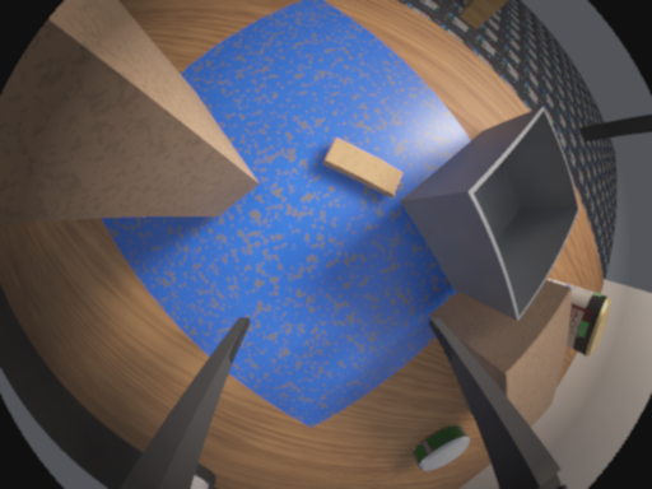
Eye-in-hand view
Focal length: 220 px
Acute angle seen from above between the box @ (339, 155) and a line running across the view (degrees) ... 25 degrees
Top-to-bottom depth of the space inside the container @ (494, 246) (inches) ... 3 inches
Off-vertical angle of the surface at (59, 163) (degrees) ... 0 degrees
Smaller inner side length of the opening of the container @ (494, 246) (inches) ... 4 inches
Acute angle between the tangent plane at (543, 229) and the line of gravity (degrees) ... 0 degrees
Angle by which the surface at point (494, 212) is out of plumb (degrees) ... 90 degrees
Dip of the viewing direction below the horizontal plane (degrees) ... 81 degrees
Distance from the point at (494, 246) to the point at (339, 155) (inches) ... 4 inches
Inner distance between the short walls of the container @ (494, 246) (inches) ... 5 inches
